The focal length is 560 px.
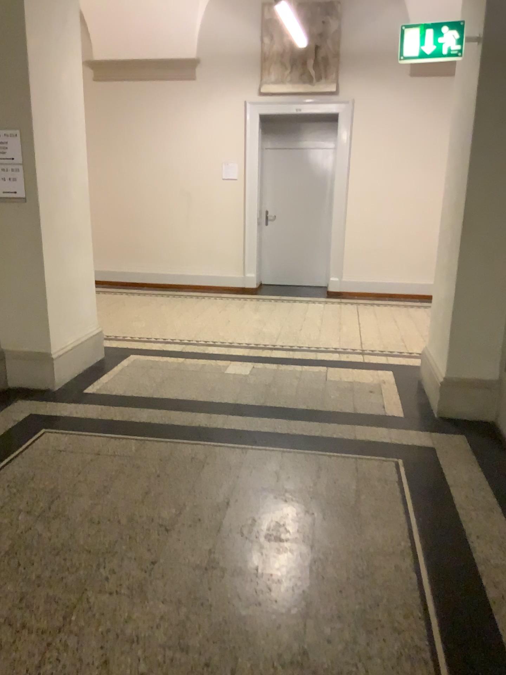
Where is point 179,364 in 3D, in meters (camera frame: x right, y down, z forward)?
(-0.60, 0.28, 4.59)

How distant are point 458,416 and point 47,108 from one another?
3375 mm

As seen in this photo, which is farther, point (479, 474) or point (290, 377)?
point (290, 377)

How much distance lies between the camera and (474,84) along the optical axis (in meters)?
3.15

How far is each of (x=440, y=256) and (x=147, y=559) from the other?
2.54m

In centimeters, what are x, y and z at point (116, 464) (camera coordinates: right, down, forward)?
(-71, 70, 293)

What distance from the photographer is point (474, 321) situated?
3.46 meters

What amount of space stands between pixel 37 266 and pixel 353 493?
2557 millimetres

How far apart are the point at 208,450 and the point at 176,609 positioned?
1.20 metres

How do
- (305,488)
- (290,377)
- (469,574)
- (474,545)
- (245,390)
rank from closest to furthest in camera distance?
(469,574) → (474,545) → (305,488) → (245,390) → (290,377)

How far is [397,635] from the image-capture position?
72.2 inches

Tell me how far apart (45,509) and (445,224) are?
2.80 metres

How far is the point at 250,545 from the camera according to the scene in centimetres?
229

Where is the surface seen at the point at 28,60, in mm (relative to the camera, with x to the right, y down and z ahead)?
(-1414, -1708, 3547)

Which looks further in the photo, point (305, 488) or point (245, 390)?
point (245, 390)

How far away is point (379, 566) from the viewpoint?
2.17 meters

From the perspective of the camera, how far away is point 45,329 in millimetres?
3891

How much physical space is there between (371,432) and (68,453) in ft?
5.75

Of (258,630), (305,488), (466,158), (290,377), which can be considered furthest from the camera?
(290,377)

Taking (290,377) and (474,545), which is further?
(290,377)

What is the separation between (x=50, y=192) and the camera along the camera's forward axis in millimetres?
3852

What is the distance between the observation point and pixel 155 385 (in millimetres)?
4125

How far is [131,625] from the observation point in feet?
6.12
